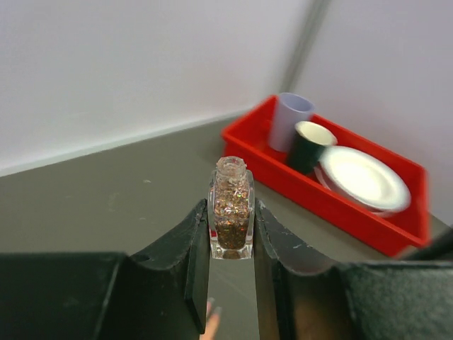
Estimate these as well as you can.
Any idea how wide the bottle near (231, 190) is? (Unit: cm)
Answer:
2.0 cm.
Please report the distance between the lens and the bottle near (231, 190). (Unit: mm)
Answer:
119 mm.
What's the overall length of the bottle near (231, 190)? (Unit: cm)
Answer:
4.8 cm.
